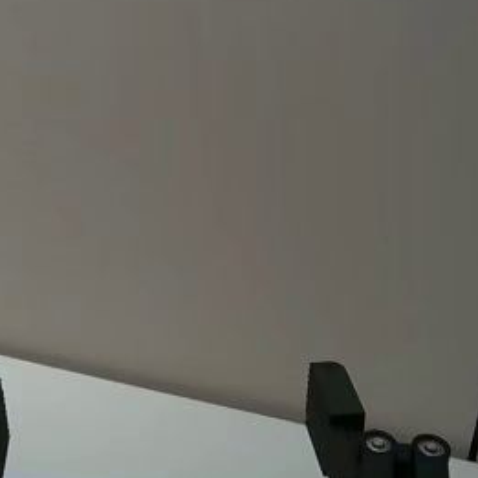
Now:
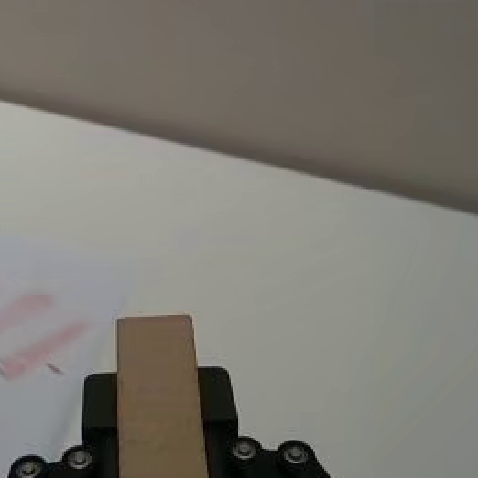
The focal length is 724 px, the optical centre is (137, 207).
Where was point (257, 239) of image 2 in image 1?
[234, 471]
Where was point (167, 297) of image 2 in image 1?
out of view
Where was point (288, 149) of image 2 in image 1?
[255, 396]
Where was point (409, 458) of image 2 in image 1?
out of view
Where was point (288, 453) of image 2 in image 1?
on the gripper
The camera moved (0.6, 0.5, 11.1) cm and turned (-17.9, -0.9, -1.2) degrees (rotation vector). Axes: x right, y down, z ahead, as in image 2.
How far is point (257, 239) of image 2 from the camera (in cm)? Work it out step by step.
Match in image 1: (234, 471)
Lens distortion: small
Without the rotation = (234, 471) rotated by (17.9, 0.9, 1.2) degrees = (237, 236)
Shift in x = 237 - 257 = -20 px
Pixels from centre = 237 - 137 = 100 px
Depth = (focal length * move right - pixels from centre * move ahead) / shift = (724 * 0.6 - 100 * 11.1) / (-20) = (434.4 - 1110) / (-20) = -675.6 / (-20) = 33.8 cm
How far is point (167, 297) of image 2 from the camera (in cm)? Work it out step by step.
Match in image 1: out of view, so can't triangulate
Depth by eye ≈ 30.5 cm
